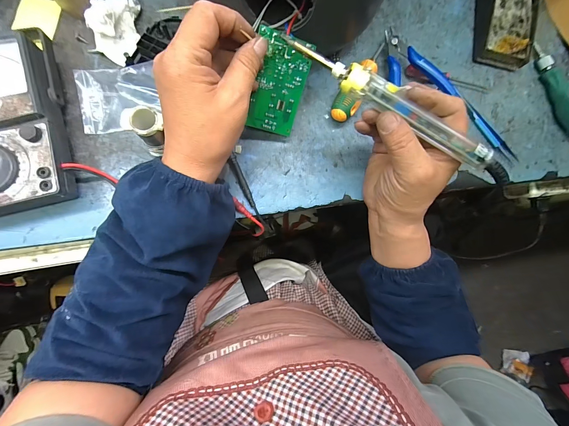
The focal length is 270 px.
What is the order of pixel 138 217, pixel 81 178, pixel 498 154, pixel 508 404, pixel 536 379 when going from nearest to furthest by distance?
1. pixel 138 217
2. pixel 508 404
3. pixel 81 178
4. pixel 498 154
5. pixel 536 379

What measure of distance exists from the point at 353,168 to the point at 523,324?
1.502 m

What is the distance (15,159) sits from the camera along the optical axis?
0.254 meters

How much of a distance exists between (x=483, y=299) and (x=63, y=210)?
1675mm

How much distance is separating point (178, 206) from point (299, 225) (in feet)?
2.975

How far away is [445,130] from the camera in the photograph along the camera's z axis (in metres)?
0.233

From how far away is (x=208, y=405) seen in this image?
225mm

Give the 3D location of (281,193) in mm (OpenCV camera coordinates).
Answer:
(-4, -23, 321)

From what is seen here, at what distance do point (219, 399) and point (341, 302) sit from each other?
303 millimetres

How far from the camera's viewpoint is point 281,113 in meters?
0.303

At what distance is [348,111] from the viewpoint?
1.032 ft

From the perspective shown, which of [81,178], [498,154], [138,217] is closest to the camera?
[138,217]

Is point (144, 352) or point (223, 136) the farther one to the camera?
point (144, 352)

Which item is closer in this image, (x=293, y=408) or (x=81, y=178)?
(x=293, y=408)

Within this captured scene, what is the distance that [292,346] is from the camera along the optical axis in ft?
0.928

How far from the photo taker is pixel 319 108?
13.37 inches

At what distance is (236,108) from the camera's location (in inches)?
8.62

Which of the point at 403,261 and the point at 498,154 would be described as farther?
the point at 498,154

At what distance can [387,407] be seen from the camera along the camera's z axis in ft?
0.709

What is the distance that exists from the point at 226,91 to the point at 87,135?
19.7 cm

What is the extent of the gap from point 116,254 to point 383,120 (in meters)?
0.262

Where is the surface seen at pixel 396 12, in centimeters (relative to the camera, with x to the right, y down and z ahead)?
(15.4, -27.7, 36.8)

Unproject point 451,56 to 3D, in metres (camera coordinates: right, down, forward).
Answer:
(0.231, -0.217, 0.370)
